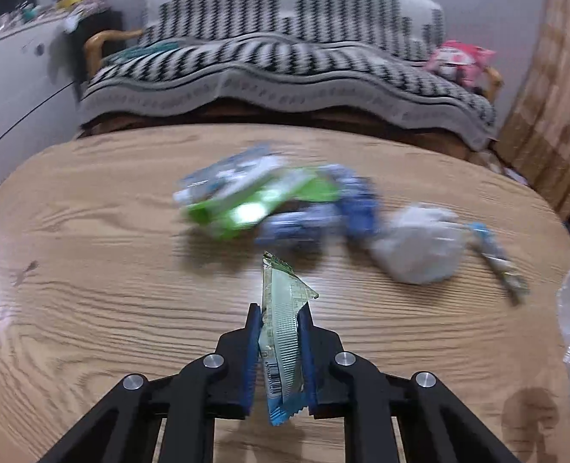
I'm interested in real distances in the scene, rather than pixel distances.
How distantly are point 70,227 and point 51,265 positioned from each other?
51 millimetres

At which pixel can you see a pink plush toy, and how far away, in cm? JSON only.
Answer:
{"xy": [458, 61], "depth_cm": 76.7}

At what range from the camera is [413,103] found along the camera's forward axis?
29.75 inches

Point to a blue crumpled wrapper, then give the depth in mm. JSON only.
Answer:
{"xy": [339, 216], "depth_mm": 217}

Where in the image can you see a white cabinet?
(6, 93)

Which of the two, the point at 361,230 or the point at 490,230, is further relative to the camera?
the point at 490,230

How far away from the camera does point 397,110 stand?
0.78 m

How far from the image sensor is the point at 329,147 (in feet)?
1.14

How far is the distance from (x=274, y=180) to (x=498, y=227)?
0.31 m

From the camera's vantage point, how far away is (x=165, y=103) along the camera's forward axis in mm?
733

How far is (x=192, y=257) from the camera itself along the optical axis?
20.7 centimetres

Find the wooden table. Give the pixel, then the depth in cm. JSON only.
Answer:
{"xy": [83, 310], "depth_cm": 15.9}

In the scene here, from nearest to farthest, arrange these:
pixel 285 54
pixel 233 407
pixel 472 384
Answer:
pixel 233 407, pixel 472 384, pixel 285 54

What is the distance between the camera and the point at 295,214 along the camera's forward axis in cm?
20.2

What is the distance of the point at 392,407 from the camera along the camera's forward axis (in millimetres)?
60

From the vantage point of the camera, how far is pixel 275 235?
0.20 meters

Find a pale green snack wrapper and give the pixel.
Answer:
(281,310)

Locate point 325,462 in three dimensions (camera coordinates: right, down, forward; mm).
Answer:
(27, 138, 111)

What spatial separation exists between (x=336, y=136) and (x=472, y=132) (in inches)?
33.43

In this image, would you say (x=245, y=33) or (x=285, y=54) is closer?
(x=285, y=54)

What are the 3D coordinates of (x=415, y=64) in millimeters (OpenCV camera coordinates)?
(676, -870, 1027)

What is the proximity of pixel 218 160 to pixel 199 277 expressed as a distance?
0.17m

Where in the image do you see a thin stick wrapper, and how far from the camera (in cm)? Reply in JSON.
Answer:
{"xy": [497, 259], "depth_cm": 21.6}
